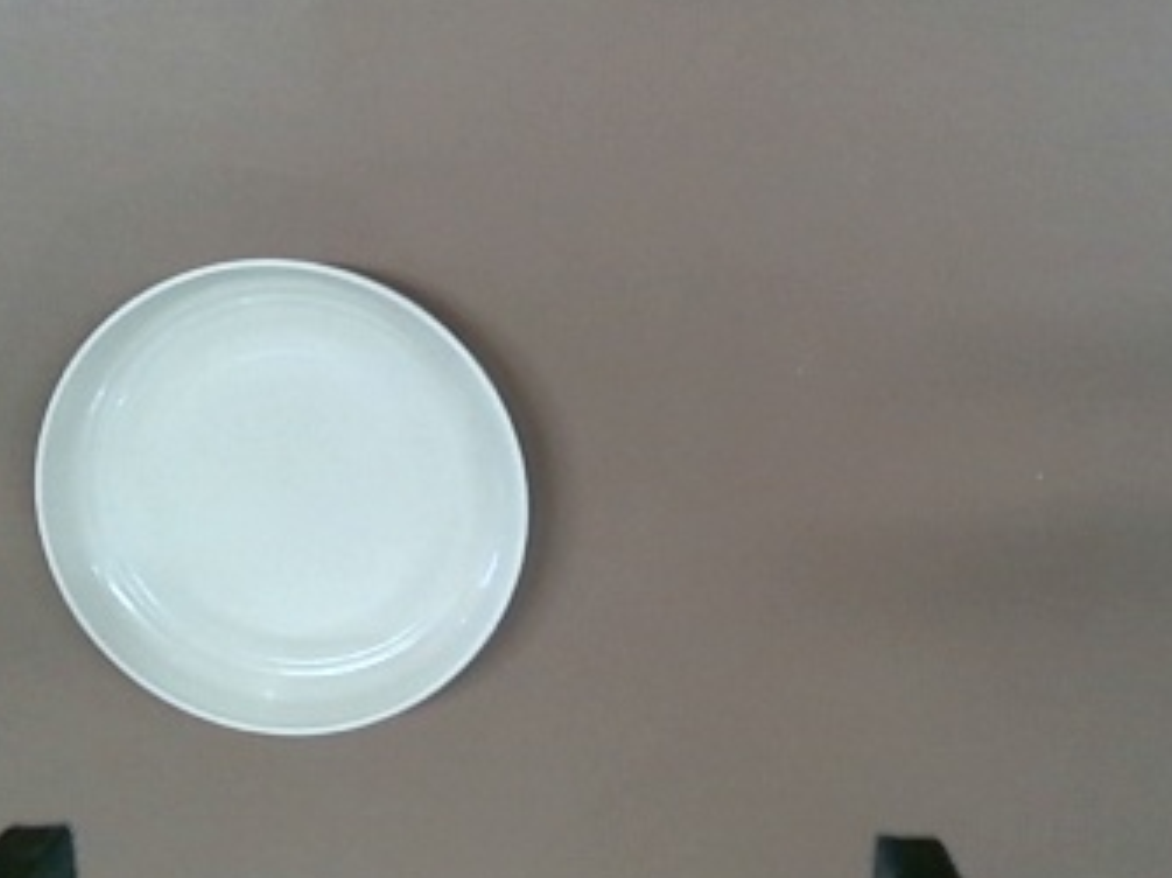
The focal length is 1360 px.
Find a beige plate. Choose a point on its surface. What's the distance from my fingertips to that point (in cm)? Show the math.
Where the fingertips would meet: pixel (486, 865), depth ≈ 16.4 cm
Beige plate: pixel (281, 498), depth ≈ 56.1 cm
Ahead = object depth - fingertip depth = 56.1 - 16.4 = 39.7 cm
Right of the fingertips ≈ -11.1 cm
Down from the fingertips ≈ -0.8 cm
Straight-line distance = √(ahead² + right² + down²) = √(39.7² + (-11.1)² + (-0.8)²) = 41.2 cm
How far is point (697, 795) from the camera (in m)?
0.59
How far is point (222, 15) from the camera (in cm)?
52.6
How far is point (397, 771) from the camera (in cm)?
59.2
